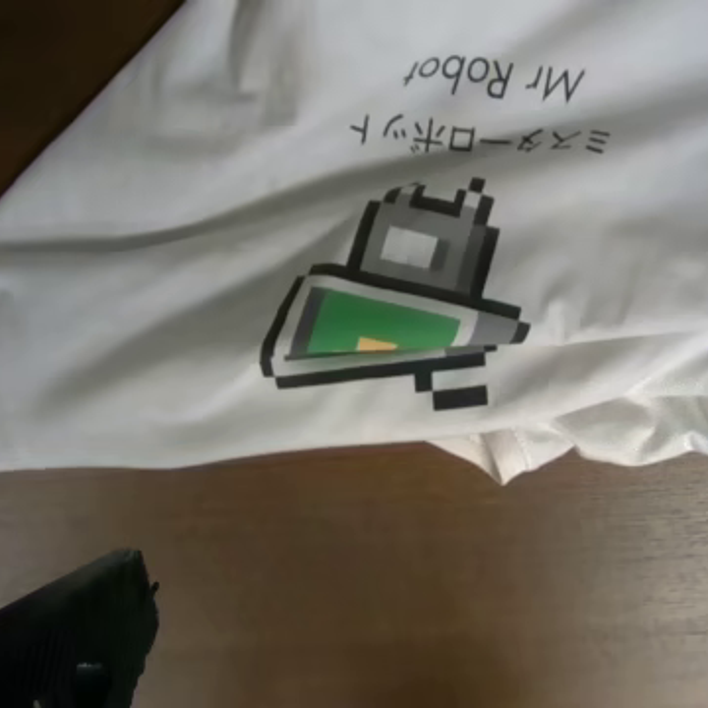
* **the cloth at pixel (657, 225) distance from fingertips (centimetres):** 22.5
